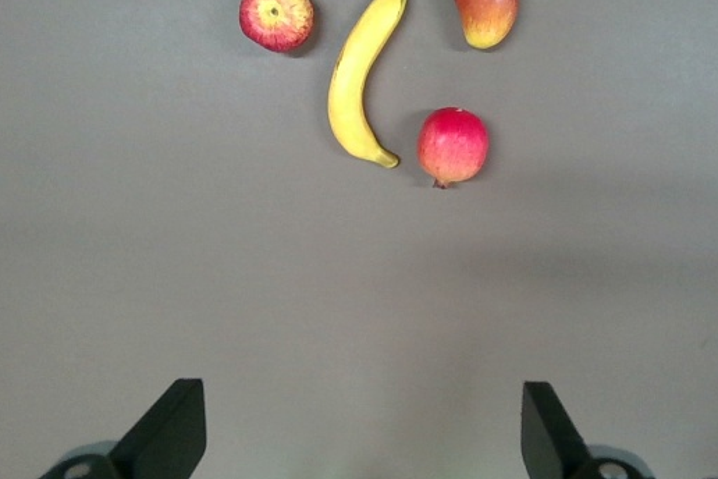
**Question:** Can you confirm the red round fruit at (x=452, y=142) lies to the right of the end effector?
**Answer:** Yes

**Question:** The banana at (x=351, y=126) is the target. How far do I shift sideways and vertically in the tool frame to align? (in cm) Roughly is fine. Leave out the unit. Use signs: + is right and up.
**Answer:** [-4, 11]

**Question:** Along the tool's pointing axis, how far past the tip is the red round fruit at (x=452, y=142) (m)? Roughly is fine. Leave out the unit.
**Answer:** 0.40

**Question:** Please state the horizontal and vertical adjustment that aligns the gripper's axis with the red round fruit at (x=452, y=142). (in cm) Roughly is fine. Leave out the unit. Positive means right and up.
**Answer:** [7, 9]

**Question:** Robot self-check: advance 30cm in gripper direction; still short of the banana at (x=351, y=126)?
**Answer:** Yes

